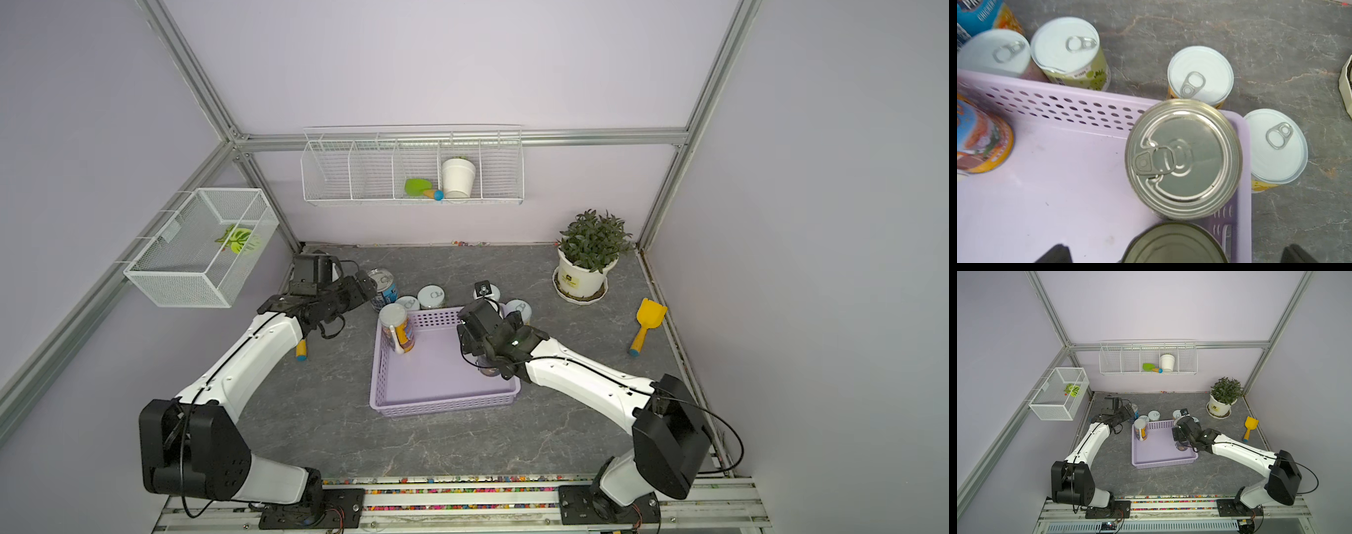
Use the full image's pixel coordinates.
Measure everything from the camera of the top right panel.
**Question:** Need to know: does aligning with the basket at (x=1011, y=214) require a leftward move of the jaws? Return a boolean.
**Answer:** true

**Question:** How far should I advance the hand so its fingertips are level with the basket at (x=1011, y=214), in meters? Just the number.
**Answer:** 0.112

